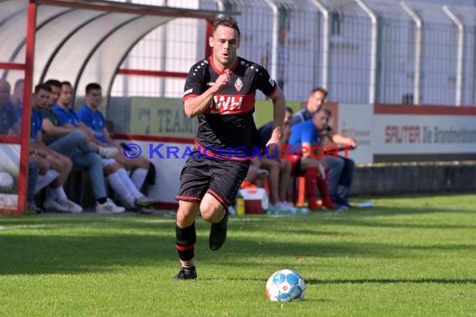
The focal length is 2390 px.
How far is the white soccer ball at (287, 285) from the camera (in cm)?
1656.2
